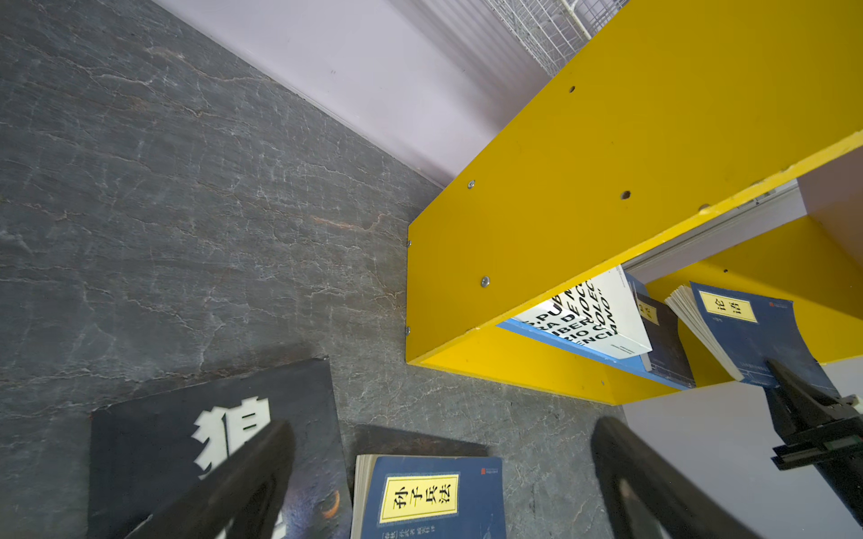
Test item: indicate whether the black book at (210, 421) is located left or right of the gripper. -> left
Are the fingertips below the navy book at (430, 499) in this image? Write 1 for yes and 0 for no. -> 0
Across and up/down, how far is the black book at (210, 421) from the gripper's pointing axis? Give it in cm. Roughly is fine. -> left by 16 and down by 10
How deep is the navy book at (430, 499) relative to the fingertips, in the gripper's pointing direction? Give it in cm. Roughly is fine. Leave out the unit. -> 10
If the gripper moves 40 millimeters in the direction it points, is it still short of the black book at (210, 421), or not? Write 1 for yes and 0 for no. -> 1
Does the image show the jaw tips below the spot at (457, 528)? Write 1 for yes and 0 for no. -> 0
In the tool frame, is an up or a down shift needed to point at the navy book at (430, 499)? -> down
